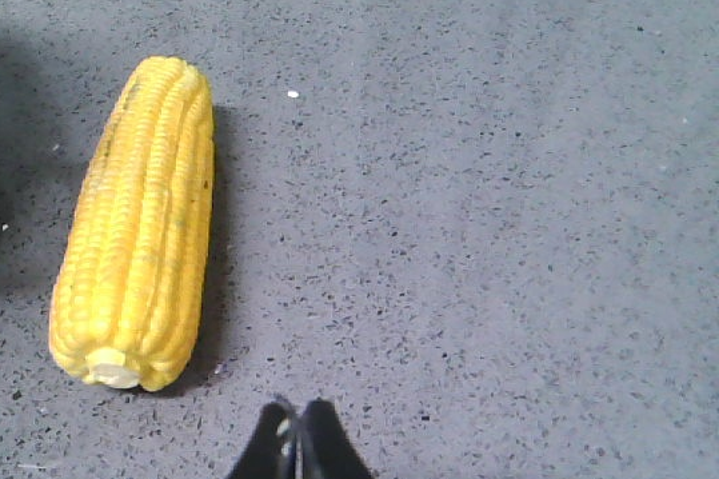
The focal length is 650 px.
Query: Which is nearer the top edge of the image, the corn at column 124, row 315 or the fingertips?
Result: The corn at column 124, row 315 is nearer the top of the image than the fingertips.
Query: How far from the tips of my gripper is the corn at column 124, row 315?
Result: 10.8cm away.
